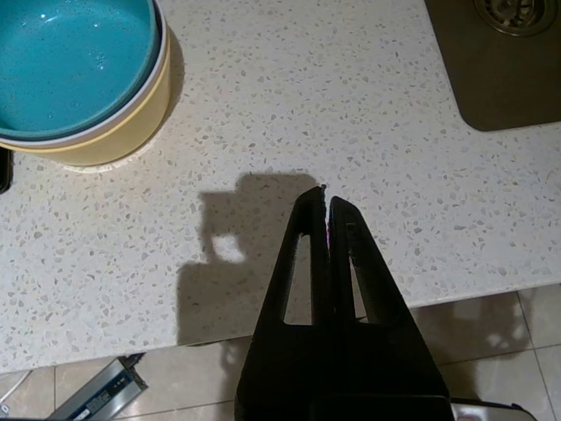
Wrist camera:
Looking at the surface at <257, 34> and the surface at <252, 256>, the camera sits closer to the surface at <252, 256>.
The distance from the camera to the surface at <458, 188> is 25 cm.
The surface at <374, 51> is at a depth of 28 cm.
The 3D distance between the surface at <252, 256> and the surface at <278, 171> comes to 5 cm.
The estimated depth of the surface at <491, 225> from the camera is 24 cm.
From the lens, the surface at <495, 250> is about 24 cm away.
